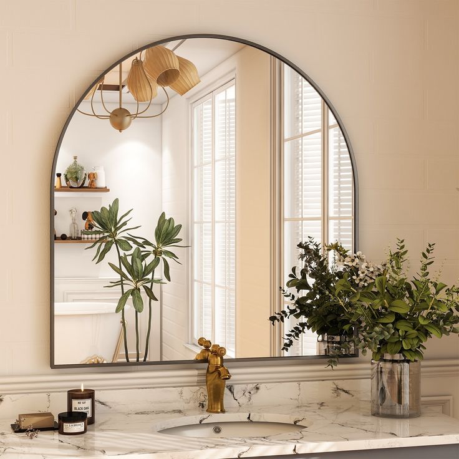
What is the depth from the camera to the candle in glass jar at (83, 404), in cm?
178.5
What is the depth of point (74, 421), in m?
1.700
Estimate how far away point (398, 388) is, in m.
1.885
